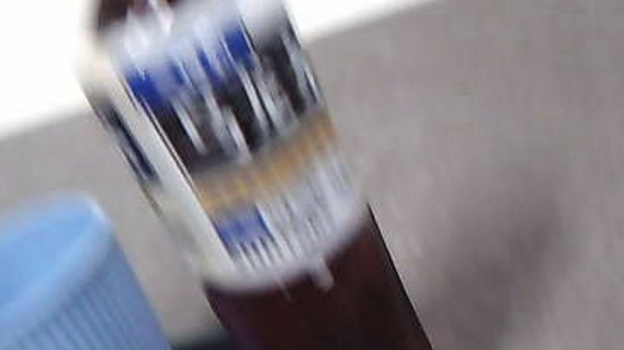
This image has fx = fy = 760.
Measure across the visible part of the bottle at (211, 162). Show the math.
Physical size ≈ 5.7 cm
Endpoints: (145, 191), (326, 112)
Apparent size = √((326 - 145)² + (191 - 112)²) = 197 px
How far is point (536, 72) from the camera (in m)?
0.493
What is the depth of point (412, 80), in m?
0.553
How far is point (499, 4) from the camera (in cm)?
61.3
